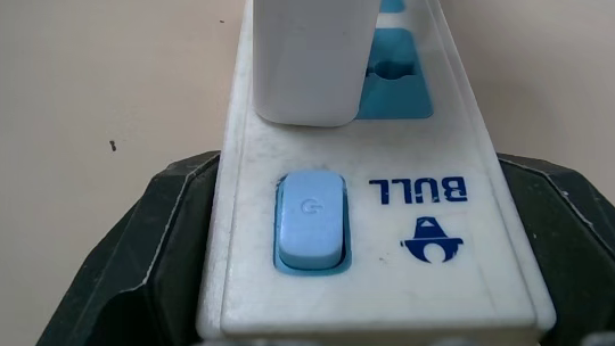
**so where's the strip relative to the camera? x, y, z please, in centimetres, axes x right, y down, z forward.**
(0.7, 1.7, 7.5)

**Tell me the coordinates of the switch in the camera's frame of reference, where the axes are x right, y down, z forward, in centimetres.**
(-0.1, 1.6, 7.2)

